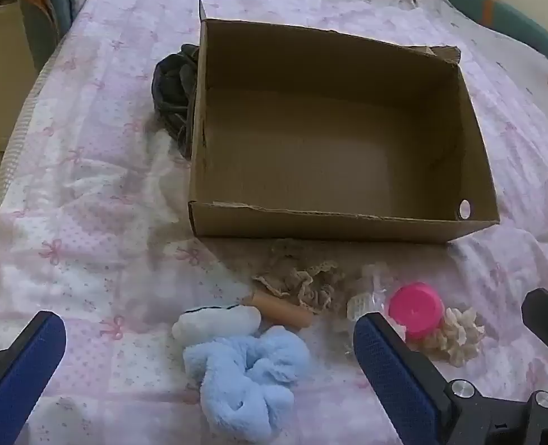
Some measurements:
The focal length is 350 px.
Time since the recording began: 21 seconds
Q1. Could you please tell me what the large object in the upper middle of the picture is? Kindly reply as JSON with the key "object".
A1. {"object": "open cardboard box"}

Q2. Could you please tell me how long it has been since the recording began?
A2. 21 seconds

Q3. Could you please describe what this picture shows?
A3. An empty open cardboard box sits on pale patterned fabric with several small items in front of it, including a fluffy light-blue object, a brown cylinder and a round pink object, while dark gripper fingers show at the edges.

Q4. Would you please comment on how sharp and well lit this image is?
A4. The scene is evenly lit and clear enough to make out, though fine details look a little soft.

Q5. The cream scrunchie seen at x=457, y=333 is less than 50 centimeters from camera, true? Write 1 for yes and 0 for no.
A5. 1

